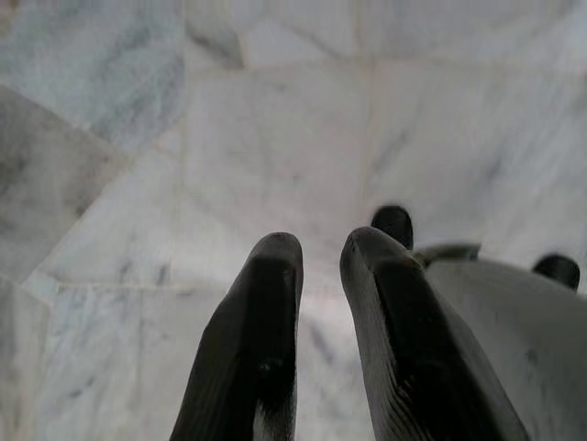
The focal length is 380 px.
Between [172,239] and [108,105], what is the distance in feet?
0.905

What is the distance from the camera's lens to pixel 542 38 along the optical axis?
0.624m

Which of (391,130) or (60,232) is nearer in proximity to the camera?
(391,130)

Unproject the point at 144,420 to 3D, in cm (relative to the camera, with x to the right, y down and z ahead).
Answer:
(-30.3, 39.8, 73.2)

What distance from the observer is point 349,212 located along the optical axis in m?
0.658

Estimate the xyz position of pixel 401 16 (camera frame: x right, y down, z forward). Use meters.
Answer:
(0.173, -0.338, 0.633)

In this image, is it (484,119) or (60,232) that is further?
(60,232)

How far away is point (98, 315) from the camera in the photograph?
0.730 meters

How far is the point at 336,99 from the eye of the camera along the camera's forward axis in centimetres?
64.8

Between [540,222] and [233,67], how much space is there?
0.595 meters

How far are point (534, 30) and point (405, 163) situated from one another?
0.986 ft

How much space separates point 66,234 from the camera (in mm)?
728

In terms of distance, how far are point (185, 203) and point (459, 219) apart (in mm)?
488

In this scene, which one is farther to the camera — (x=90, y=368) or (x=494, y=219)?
(x=90, y=368)

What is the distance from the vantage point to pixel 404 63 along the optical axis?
25.08 inches

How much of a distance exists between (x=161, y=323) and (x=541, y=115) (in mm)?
770

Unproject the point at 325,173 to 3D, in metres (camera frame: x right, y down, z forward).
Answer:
(0.047, -0.077, 0.658)

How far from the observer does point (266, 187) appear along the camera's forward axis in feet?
2.198

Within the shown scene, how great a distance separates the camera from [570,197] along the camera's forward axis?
63.5 cm

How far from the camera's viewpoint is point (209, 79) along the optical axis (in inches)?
26.35

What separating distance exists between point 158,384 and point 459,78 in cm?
78.2
